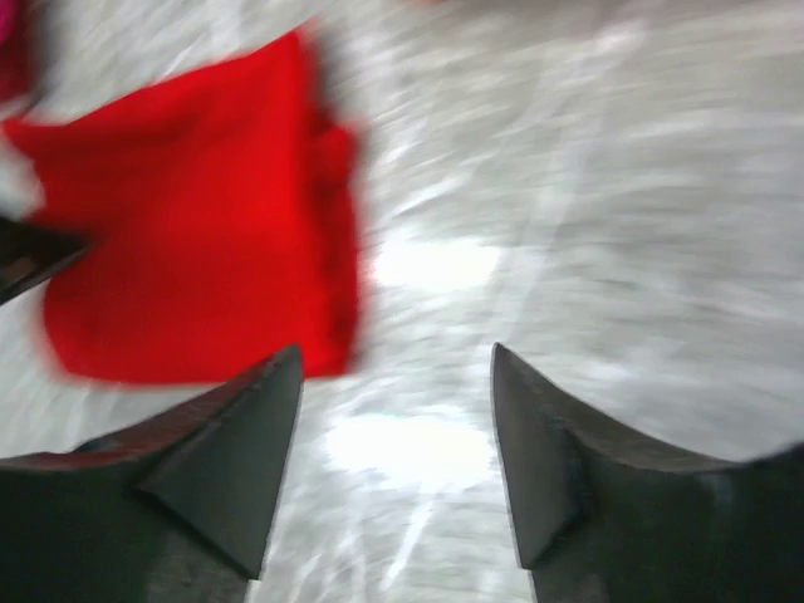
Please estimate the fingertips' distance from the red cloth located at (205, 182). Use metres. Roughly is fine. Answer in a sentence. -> Measured at the fingertips, my distance to the red cloth located at (205, 182) is 0.25 m.
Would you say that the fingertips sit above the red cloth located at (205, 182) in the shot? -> No.
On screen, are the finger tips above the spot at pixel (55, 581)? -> Yes.
